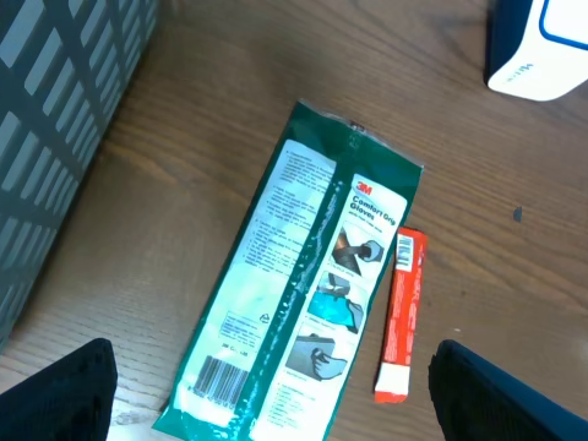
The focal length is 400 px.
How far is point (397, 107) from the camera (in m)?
0.40
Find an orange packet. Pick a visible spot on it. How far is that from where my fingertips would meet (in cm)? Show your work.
Where the fingertips would meet: pixel (265, 361), depth ≈ 9.5 cm
Orange packet: pixel (412, 239), depth ≈ 37.4 cm
Ahead = object depth - fingertip depth = 37.4 - 9.5 = 27.9 cm
Right of the fingertips ≈ 13.5 cm
Down from the fingertips ≈ -1.6 cm
Distance = sqrt(ahead^2 + right^2 + down^2) = sqrt(27.9^2 + 13.5^2 + (-1.6)^2) = 31.0 cm
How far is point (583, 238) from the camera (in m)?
0.42
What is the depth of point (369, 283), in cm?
35.2
